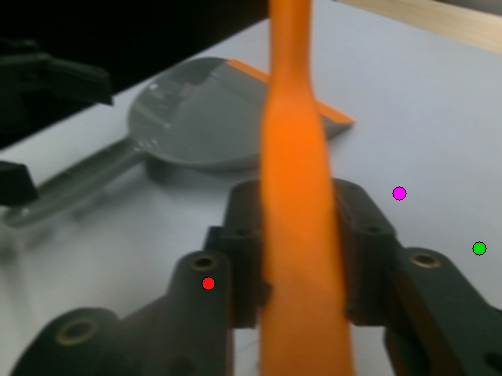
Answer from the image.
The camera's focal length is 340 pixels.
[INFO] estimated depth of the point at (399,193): 22.4 centimetres
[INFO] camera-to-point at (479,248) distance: 18.8 centimetres
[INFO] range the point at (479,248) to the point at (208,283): 18.7 centimetres
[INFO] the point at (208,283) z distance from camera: 6.4 centimetres
